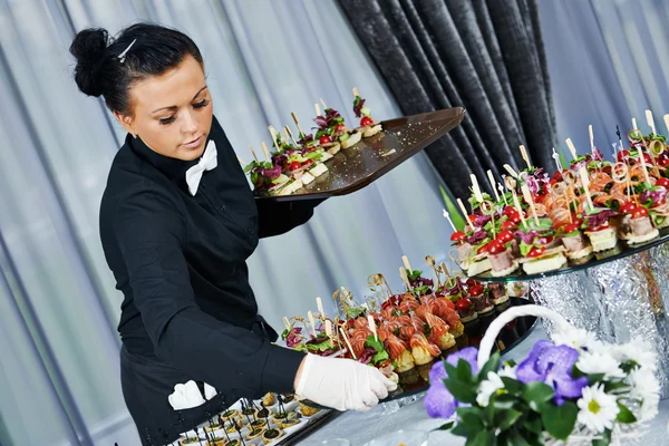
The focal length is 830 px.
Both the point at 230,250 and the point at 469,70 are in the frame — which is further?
the point at 469,70

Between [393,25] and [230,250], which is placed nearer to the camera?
[230,250]

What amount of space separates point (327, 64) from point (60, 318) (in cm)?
206

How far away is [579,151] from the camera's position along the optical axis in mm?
5746

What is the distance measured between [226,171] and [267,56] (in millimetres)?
2434

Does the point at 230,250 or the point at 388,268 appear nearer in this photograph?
the point at 230,250

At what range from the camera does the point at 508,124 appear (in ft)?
16.5

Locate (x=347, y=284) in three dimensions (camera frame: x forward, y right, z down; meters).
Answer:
(4.97, 0.08, 0.37)

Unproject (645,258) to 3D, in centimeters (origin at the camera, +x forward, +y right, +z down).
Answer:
(172, 64, 7)

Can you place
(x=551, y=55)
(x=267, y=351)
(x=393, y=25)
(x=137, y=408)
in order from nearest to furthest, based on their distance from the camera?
(x=267, y=351), (x=137, y=408), (x=393, y=25), (x=551, y=55)

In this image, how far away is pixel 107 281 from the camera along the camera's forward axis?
14.0 feet

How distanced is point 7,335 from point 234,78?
5.94ft

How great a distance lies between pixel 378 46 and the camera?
184 inches

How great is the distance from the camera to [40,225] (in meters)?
4.10

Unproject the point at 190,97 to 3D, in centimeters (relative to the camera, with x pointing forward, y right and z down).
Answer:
(196, -34, -30)

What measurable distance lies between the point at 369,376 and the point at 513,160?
361 cm

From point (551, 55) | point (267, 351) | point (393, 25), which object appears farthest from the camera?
point (551, 55)

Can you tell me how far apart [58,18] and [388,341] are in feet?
9.31

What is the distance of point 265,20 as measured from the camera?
4699 mm

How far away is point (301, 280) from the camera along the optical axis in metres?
4.83

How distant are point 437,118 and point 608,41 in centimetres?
355

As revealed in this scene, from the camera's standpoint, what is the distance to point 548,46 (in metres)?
5.68

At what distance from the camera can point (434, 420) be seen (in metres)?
1.81
